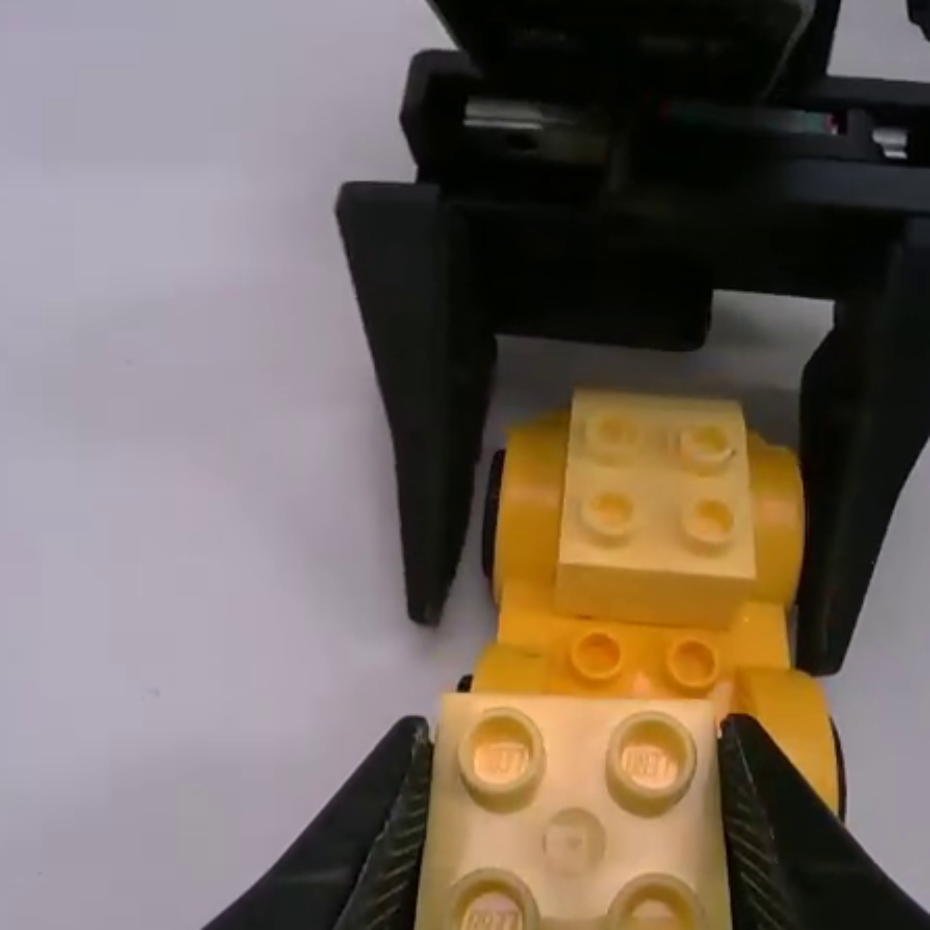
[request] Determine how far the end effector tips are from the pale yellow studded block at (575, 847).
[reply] 1 centimeter
